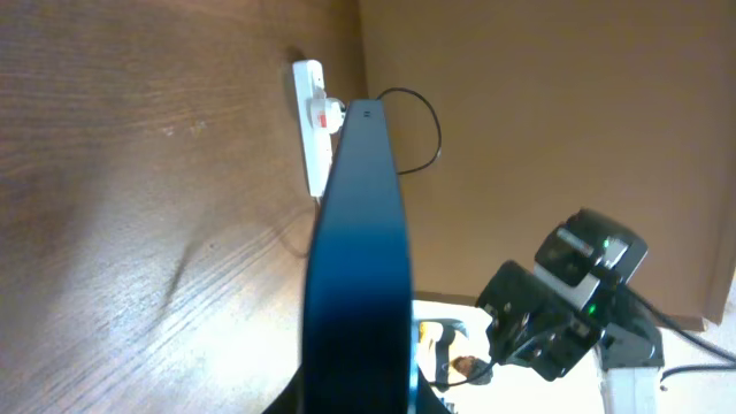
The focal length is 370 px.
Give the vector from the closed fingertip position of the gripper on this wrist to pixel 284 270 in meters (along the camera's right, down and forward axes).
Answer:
(-0.115, 0.053, 0.421)

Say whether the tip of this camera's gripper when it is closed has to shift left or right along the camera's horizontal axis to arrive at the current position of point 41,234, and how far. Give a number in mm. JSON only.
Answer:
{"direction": "left", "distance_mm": 199}

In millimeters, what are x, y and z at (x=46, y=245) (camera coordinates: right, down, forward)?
(-199, 23, 228)

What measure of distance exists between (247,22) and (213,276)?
29.4 cm

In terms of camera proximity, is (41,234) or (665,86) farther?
(665,86)

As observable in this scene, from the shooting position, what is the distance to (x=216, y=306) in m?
0.379

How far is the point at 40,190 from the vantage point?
226mm

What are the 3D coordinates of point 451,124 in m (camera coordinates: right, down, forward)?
(0.195, -0.196, 0.882)

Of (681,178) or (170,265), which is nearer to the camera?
(170,265)

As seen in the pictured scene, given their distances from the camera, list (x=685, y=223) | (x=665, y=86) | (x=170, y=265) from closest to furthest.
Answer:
(x=170, y=265)
(x=665, y=86)
(x=685, y=223)

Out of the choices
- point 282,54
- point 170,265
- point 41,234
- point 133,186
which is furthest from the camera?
point 282,54

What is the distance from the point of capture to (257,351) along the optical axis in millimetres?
447

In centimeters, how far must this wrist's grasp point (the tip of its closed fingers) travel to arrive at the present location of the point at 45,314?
24.0

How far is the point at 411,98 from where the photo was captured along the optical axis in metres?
0.899

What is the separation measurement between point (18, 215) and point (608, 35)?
930 millimetres

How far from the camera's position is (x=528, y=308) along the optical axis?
336 mm

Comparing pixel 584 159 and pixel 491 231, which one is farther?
pixel 491 231

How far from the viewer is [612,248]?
1.032 ft

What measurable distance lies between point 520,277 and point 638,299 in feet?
0.509

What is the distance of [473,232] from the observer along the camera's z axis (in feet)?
3.104

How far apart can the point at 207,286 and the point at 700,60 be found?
3.072 feet

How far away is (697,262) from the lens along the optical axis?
812mm

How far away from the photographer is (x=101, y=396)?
261 mm

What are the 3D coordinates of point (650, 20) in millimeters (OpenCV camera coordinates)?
(543, -362, 713)

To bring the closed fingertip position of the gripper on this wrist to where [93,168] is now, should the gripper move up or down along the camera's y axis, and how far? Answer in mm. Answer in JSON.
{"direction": "up", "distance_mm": 61}

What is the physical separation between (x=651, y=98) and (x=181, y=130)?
86.2cm

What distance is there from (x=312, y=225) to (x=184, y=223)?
274 mm
